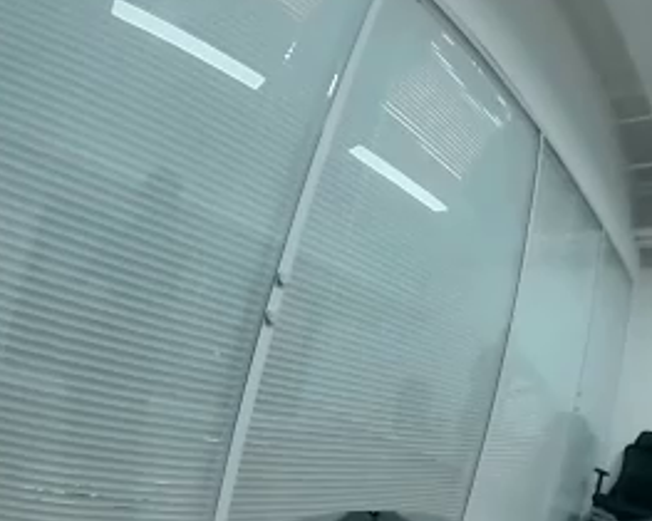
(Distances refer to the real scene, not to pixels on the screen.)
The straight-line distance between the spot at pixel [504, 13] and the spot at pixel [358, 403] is 193.4 cm.
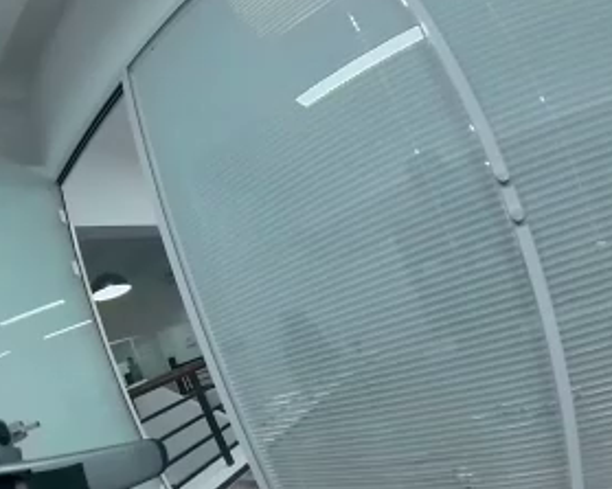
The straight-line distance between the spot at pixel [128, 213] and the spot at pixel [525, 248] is 260.7 cm.
